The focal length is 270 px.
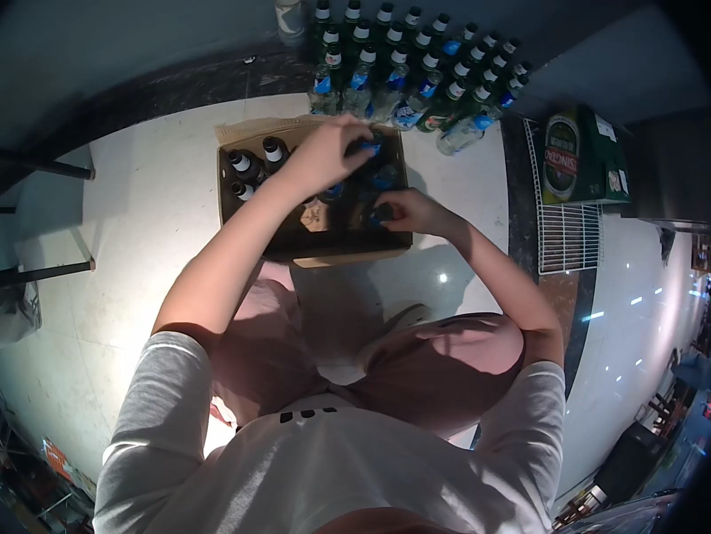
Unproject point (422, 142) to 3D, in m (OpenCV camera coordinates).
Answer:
(0.201, -0.360, 0.721)

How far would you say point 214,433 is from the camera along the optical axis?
34.5 cm

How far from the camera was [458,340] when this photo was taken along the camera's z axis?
0.345 meters

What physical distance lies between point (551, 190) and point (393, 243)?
0.572 metres

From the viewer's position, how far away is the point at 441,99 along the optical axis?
53.3cm

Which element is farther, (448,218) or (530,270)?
(530,270)

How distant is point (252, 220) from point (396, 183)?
29.3 cm

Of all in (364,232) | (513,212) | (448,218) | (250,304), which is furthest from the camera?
(513,212)

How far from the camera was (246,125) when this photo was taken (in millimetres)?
410

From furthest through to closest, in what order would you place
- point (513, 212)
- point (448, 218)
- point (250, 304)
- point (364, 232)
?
1. point (513, 212)
2. point (364, 232)
3. point (448, 218)
4. point (250, 304)

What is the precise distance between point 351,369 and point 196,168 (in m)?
0.735

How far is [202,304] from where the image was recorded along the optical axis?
249mm

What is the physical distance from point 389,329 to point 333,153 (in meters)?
0.572

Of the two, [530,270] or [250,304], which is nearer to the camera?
[250,304]

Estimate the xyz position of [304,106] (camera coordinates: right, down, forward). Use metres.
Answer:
(-0.132, -0.443, 0.648)

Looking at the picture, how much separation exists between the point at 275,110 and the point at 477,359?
2.454 feet

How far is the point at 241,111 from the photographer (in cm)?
63.9

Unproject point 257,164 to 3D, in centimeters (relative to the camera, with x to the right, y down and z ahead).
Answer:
(-20.8, -22.3, 53.5)

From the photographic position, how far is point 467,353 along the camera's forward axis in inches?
12.87

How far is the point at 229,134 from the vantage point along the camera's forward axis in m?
0.420

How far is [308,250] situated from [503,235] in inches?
24.12

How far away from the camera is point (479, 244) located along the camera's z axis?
36.9 centimetres
